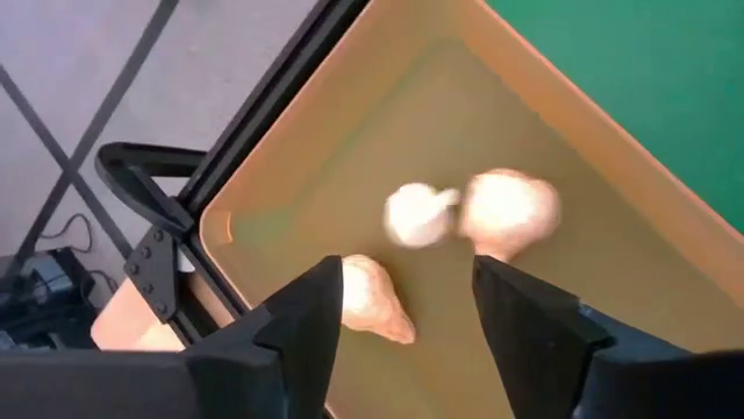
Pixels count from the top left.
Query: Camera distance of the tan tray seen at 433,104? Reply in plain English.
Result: Measured from the camera, the tan tray seen at 433,104 is 22.2 cm away.
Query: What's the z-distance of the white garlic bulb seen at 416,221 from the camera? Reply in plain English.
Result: From the lens, the white garlic bulb seen at 416,221 is about 20.7 cm away.
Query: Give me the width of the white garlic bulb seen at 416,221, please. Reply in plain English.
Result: The width across the white garlic bulb seen at 416,221 works out to 3.8 cm.
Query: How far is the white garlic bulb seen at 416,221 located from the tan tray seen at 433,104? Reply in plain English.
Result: Straight-line distance, the white garlic bulb seen at 416,221 to the tan tray seen at 433,104: 7.1 cm.
